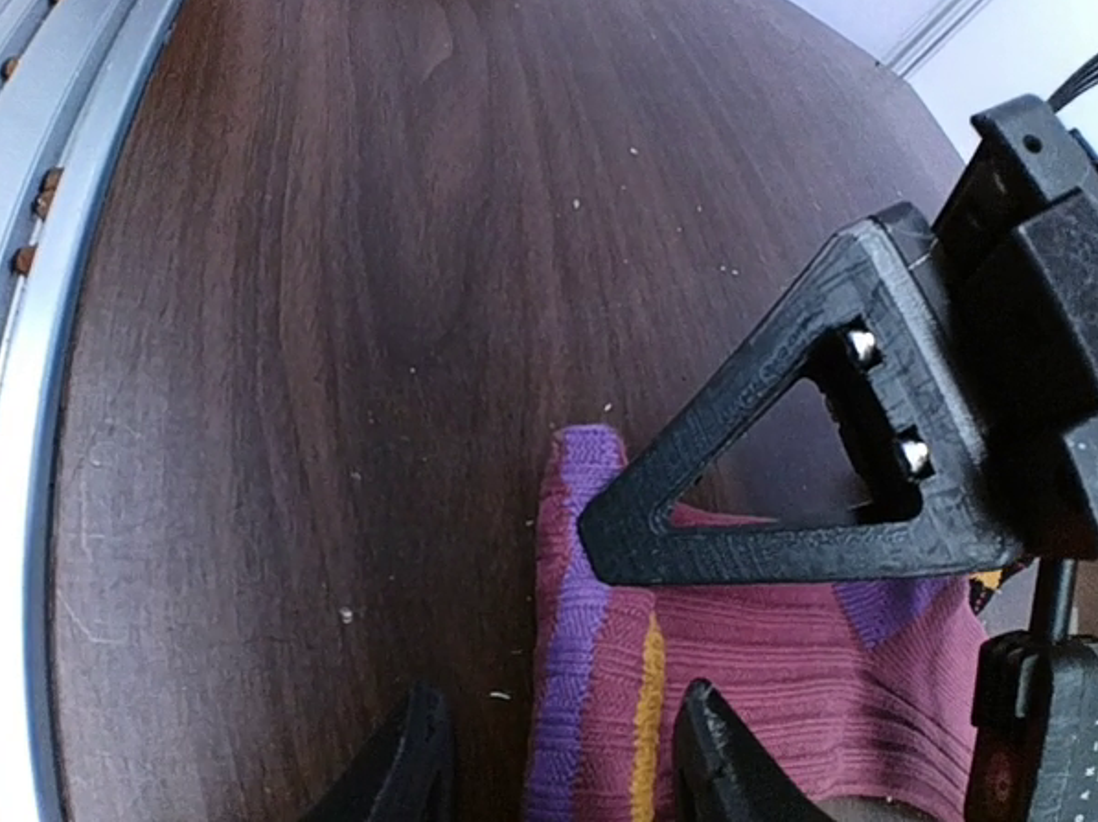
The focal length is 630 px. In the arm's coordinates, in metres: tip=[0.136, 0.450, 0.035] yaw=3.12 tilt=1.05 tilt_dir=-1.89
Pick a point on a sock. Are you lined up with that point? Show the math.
Sock: at (850, 675)
Spot straight below the gripper: (537, 712)
Error right in the picture ≈ 0.099 m
Error up in the picture ≈ 0.004 m
Picture right, in the arm's axes = (cos(yaw), sin(yaw)) = (cos(3.12), sin(3.12)) = (-1.000, 0.022)
Picture up, in the arm's axes = (-sin(yaw), cos(yaw)) = (-0.022, -1.000)
Move = error right · picture right + error up · picture up = 0.099 · (-1.000, 0.022) + 0.004 · (-0.022, -1.000) = (-0.099, -0.002) m
New position = tip + move = (0.136, 0.450) + (-0.099, -0.002) = (0.037, 0.448) m
Distance to move = √((-0.099)² + (-0.002)²) = 0.099 m
Lined up (within 0.02 m)? 0.099 ≥ 0.02, so no
